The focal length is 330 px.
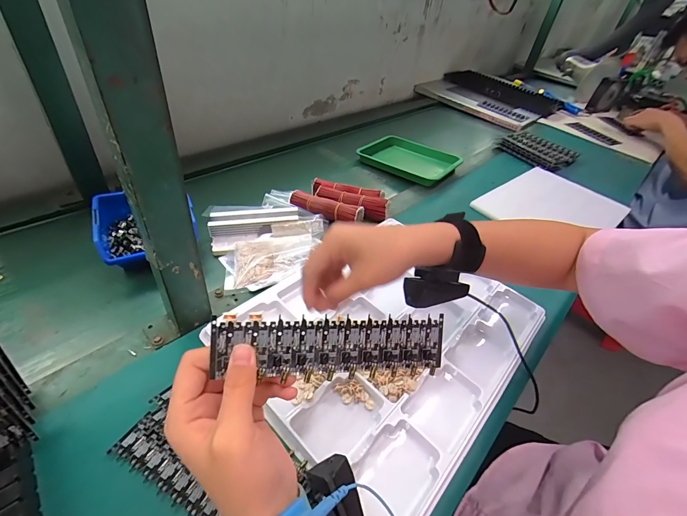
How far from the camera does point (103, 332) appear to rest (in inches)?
15.10

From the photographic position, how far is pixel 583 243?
0.326 meters

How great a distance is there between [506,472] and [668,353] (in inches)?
10.59

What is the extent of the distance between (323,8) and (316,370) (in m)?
0.920

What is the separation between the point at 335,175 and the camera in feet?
2.540

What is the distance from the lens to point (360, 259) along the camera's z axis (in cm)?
27.6

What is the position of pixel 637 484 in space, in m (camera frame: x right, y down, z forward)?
(0.174, 0.134, 0.193)

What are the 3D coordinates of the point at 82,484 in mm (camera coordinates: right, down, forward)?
(-209, 181, 261)

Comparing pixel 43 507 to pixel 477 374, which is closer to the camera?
pixel 43 507

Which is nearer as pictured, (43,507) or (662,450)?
(662,450)

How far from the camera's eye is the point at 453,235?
0.293 m

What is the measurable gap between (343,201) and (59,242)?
43.7 cm

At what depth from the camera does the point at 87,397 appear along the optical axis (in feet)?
1.025

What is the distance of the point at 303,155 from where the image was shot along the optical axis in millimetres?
776

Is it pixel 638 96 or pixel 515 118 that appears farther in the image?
pixel 638 96

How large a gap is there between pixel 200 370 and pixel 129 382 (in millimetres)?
184

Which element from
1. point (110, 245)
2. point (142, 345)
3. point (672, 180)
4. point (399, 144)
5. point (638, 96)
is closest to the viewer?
point (142, 345)

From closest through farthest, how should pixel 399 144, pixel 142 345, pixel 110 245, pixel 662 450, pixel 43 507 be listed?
pixel 662 450 < pixel 43 507 < pixel 142 345 < pixel 110 245 < pixel 399 144

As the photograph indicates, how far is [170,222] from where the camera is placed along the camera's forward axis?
0.288 metres

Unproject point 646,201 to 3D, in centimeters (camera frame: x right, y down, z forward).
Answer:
(96.9, -18.0, 104.4)

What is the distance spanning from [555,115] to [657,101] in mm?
398

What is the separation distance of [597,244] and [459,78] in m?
1.242

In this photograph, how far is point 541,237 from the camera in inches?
12.86
